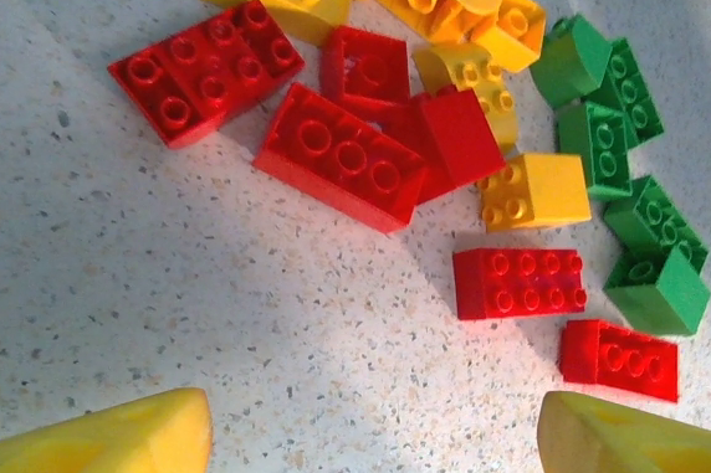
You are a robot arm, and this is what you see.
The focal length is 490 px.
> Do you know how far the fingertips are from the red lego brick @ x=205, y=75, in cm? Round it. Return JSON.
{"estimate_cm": 13}
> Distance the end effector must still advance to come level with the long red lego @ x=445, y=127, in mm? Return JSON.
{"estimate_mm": 130}
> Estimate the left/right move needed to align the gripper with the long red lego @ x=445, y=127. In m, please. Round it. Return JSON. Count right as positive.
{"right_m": 0.03}
